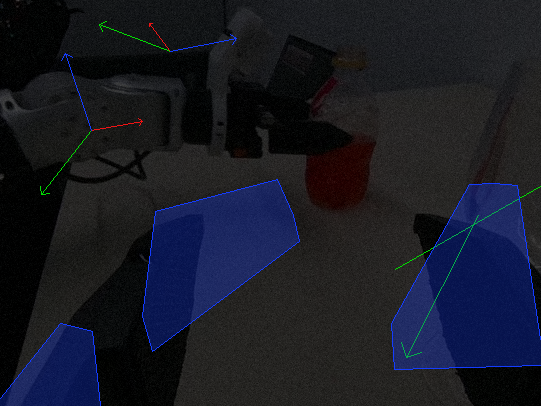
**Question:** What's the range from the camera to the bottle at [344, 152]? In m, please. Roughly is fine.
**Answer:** 0.37 m.

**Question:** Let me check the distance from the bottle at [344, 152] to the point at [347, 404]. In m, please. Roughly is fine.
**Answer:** 0.22 m.

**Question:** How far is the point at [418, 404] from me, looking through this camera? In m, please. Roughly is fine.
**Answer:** 0.22 m.

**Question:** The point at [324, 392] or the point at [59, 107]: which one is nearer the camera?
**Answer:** The point at [324, 392].

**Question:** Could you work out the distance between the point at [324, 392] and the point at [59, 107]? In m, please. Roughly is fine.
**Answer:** 0.25 m.

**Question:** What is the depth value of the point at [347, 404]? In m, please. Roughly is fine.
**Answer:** 0.22 m.

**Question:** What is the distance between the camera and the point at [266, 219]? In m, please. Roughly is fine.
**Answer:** 0.37 m.

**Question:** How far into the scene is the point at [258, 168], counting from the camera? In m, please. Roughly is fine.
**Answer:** 0.47 m.

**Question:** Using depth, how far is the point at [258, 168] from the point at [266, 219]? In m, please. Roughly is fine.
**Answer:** 0.11 m.

